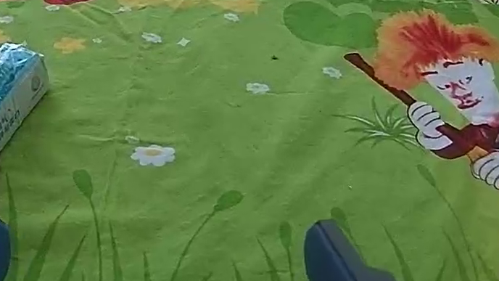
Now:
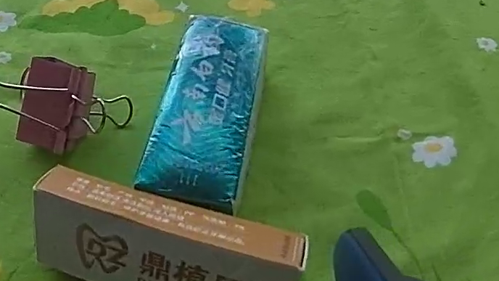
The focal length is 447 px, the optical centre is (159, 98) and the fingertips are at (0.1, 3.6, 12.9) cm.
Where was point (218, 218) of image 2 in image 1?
out of view
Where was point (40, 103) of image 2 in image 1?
out of view
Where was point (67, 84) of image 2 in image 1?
out of view
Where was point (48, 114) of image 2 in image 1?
out of view
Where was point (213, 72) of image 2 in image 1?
out of view
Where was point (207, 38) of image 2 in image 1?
[1, 55]
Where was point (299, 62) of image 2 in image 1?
[80, 85]
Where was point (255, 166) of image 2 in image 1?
[16, 141]
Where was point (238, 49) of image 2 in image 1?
[14, 62]
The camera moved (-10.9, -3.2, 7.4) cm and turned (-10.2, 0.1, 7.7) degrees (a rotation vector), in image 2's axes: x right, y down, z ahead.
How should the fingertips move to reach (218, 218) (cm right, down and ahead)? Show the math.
Same point in image 1: out of view, so can't triangulate
Estimated depth ≈ 12.0 cm
Right of the camera = (x − centre x) × depth ÷ focal length = (218 − 159) × 12.0 ÷ 447 = 1.6 cm
Down from the camera = (y − centre y) × depth ÷ focal length = (218 − 98) × 12.0 ÷ 447 = 3.2 cm
Offset = (right, down, depth) − fingertips = (1.6, 3.2, 12.0) − (0.1, 3.6, 12.9) = (1.5, -0.4, -0.9) cm
Between the fingers? yes
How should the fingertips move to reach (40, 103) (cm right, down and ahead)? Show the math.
Same point in image 1: out of view, so can't triangulate
Estimated depth ≈ 15.8 cm
Right of the camera = (x − centre x) × depth ÷ focal length = (40 − 159) × 15.8 ÷ 447 = -4.2 cm
Down from the camera = (y − centre y) × depth ÷ focal length = (103 − 98) × 15.8 ÷ 447 = 0.2 cm
Offset = (right, down, depth) − fingertips = (-4.2, 0.2, 15.8) − (0.1, 3.6, 12.9) = (-4.3, -3.4, 2.9) cm
Between the fingers? no
